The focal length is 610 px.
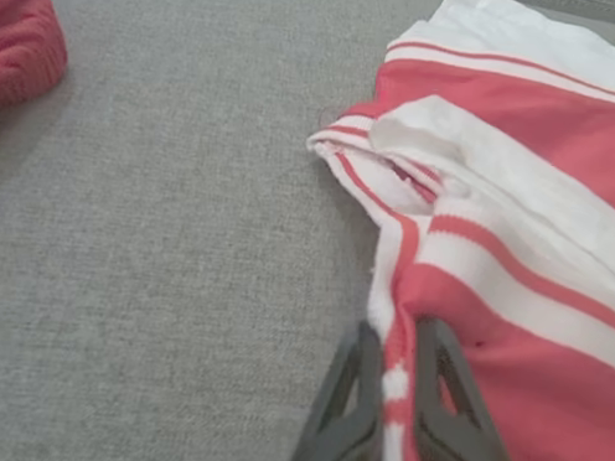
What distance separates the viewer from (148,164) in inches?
8.03

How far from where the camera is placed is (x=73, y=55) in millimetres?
247

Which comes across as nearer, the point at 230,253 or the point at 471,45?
the point at 230,253

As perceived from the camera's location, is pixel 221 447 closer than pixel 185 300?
Yes

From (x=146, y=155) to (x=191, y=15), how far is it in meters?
0.10

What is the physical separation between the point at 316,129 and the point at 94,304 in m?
0.10

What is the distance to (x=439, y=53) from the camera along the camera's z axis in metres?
0.25

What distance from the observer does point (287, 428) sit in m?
0.14

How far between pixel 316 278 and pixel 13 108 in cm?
11.9

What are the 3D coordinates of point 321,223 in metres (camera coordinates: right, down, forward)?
(0.005, -0.002, 0.193)

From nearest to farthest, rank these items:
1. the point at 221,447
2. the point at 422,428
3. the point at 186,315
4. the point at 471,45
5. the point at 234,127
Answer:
the point at 422,428, the point at 221,447, the point at 186,315, the point at 234,127, the point at 471,45

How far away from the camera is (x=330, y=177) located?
209 mm

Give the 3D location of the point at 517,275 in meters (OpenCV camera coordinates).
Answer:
(0.042, 0.009, 0.118)

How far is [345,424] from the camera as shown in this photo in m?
0.08

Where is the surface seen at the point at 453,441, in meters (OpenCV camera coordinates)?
(0.018, 0.027, 0.073)

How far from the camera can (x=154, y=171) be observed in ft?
0.66

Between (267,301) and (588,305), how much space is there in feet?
0.28

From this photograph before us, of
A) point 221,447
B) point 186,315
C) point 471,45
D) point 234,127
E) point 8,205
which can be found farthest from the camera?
point 471,45

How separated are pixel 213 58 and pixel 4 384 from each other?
15.6 centimetres

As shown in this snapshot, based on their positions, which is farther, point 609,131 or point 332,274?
point 609,131

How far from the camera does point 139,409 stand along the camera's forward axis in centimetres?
14.5

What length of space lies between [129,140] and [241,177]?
1.55 inches

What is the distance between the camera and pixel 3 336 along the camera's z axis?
0.15m
